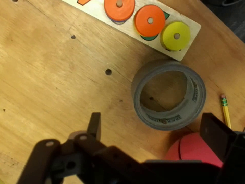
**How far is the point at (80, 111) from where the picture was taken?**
approx. 29.8 centimeters

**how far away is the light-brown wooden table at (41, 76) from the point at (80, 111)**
approx. 8.0 centimeters

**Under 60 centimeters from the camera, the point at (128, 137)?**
yes

